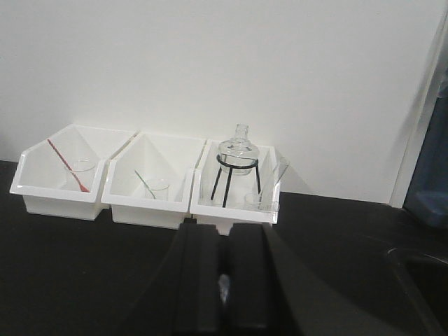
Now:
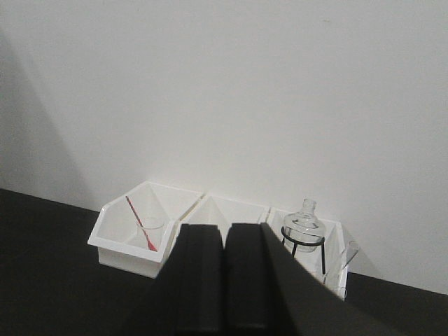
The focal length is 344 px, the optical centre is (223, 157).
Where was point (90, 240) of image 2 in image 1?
[12, 189]
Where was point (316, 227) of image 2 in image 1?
[250, 150]
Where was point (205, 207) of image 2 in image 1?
[139, 145]
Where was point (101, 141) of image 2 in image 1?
[10, 83]
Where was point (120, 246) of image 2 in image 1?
[46, 191]
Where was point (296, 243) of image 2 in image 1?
[231, 167]
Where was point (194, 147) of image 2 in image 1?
[120, 82]
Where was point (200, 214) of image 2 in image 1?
[134, 152]
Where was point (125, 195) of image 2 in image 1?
[47, 139]
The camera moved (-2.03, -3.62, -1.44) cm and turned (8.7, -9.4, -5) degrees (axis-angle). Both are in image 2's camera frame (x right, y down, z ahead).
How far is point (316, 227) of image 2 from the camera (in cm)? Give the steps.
Same point in image 1: (250, 150)
Lens distortion: small
With the camera's turn undone = (250, 150) rotated by (-8.7, 9.4, 5) degrees = (307, 208)
Disparity in y = 208 − 227 = -19 px
Pixels from centre = 208 − 157 = 51 px
Depth = (focal length × move down − pixels from centre × move ahead) / disparity = (344 × (-3.62) − 51 × (-1.44)) / (-19) = (-1245.28 − (-73.44)) / (-19) = -1171.84 / (-19) = 61.7 cm
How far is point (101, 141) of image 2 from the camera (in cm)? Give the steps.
Same point in image 1: (10, 83)
Lens distortion: small
With the camera's turn undone = (10, 83) rotated by (-8.7, 9.4, 5) degrees = (89, 126)
Disparity in y = 126 − 141 = -15 px
Pixels from centre = 126 − 157 = -31 px
Depth = (focal length × move down − pixels from centre × move ahead) / disparity = (344 × (-3.62) − (-31) × (-1.44)) / (-15) = (-1245.28 − 44.64) / (-15) = -1289.92 / (-15) = 86.0 cm
